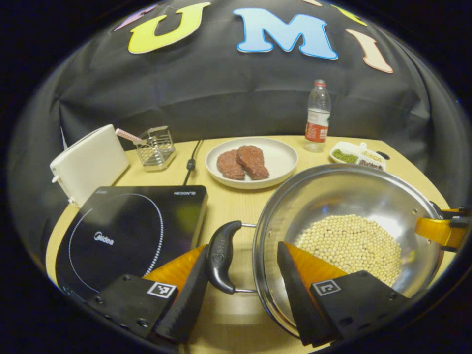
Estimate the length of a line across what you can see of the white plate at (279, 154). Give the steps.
Actual size ≈ 21.0 cm
Edges: (205, 163), (296, 163)
Size in pixels = 296 - 205 = 91 px
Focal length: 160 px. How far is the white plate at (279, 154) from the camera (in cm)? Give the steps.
Depth = focal length * actual size / size in pixels = 160 * 21.0 / 91 = 36.9 cm
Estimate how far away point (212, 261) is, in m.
0.114
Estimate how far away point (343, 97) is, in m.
0.390
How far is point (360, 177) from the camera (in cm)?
19.7
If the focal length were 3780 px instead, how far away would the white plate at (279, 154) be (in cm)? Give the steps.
Depth = focal length * actual size / size in pixels = 3780 * 21.0 / 91 = 872.3 cm
